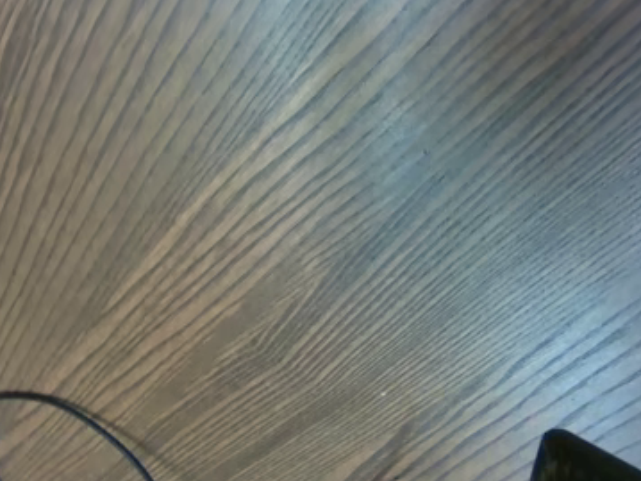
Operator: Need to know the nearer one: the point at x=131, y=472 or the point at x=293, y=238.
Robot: The point at x=293, y=238.
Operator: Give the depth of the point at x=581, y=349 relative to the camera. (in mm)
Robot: 281 millimetres.
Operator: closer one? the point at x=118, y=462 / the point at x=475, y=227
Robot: The point at x=475, y=227.
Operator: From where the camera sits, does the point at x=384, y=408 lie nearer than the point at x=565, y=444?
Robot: No.
